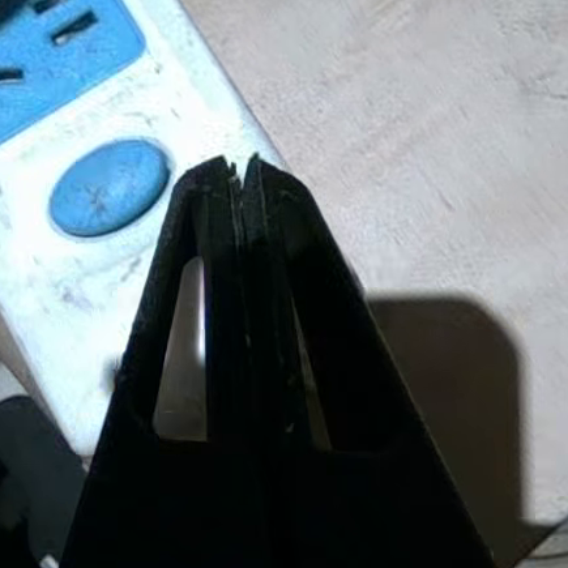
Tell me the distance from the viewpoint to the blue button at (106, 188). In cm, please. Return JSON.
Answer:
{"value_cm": 12}
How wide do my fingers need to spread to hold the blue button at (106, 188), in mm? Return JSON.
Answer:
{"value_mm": 12}
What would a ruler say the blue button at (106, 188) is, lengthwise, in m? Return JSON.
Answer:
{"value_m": 0.02}
